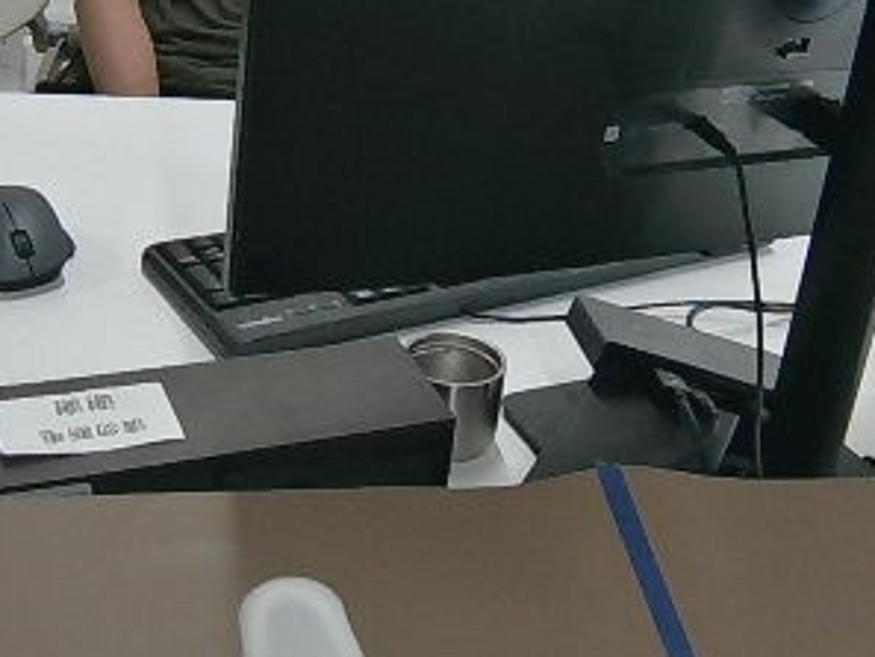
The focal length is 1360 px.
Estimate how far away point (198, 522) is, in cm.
50.9
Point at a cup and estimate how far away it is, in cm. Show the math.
Position in the image: (466, 366)
Edges: (447, 333), (491, 445)
Size in pixels = √((491 - 447)² + (445 - 333)²) = 120 px
Actual size ≈ 6.6 cm
Depth = focal length × actual size / size in pixels = 1360 × 6.6 / 120 = 74.8 cm
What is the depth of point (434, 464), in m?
0.66
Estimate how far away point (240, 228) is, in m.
0.58
